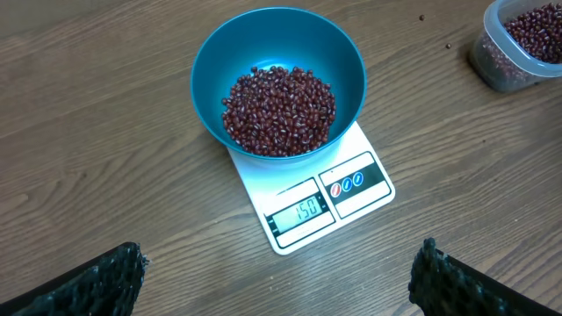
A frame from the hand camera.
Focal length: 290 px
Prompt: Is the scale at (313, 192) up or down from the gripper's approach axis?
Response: down

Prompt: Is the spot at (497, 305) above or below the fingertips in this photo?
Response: below

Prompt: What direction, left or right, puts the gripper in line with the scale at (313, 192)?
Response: right

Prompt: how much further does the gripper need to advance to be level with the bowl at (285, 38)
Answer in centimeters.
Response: 28.3 cm

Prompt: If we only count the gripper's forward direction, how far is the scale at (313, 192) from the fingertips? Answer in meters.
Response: 0.200 m

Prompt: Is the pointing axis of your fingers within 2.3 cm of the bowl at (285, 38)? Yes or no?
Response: no

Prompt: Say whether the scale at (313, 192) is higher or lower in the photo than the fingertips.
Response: higher

